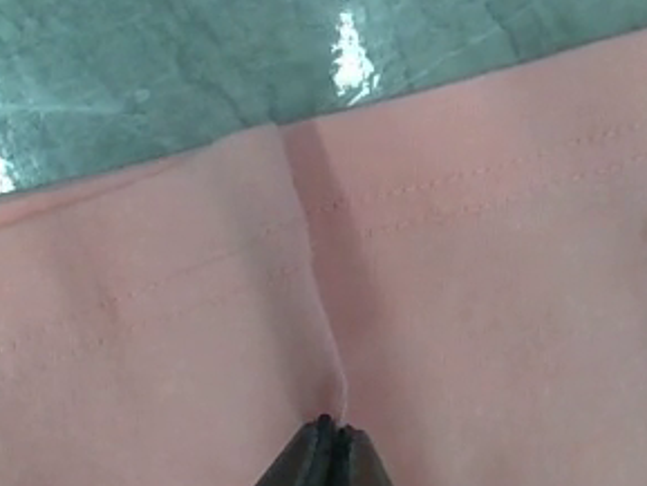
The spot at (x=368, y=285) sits 17.7 cm from the camera.
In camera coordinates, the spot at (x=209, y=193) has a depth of 17.0 cm.
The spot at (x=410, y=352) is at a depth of 18.1 cm.
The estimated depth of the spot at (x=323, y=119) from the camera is 16.9 cm.
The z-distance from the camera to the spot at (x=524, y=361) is 18.3 cm.
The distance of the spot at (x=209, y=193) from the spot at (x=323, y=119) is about 2.6 cm.
